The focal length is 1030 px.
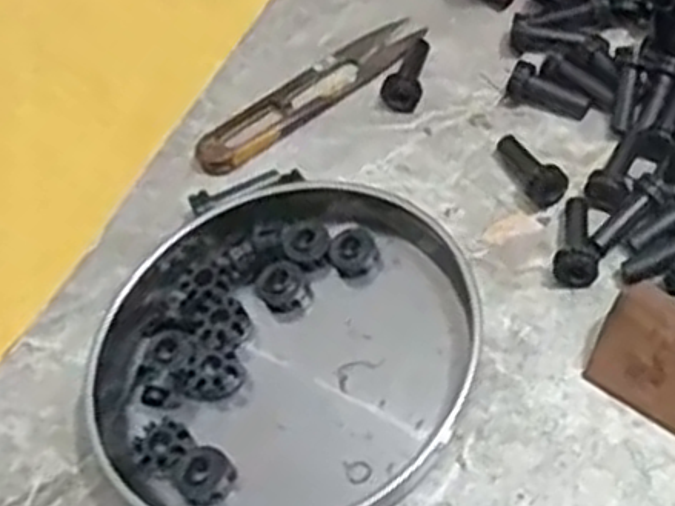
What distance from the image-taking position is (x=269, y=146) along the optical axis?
1.622 feet

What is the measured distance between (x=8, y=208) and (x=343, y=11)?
0.531 metres

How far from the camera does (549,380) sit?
0.397 metres

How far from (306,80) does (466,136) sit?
86 millimetres

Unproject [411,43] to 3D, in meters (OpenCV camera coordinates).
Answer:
(0.036, -0.103, 0.503)

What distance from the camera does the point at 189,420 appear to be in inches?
17.41

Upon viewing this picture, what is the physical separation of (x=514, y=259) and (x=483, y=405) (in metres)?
0.066

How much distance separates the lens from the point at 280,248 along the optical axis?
0.454 m

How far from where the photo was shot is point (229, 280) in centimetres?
45.2

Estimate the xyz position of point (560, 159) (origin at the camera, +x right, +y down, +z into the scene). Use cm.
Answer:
(9.9, -4.1, 44.7)

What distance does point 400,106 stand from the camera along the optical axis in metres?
0.485

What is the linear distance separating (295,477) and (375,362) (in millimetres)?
51

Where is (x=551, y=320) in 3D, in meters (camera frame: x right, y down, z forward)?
(0.086, 0.027, 0.410)

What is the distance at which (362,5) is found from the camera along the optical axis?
0.531m

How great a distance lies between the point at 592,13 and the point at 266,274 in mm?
194

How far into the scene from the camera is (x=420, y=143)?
0.476 metres

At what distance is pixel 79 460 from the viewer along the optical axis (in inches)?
17.20

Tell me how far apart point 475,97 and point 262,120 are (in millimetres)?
99
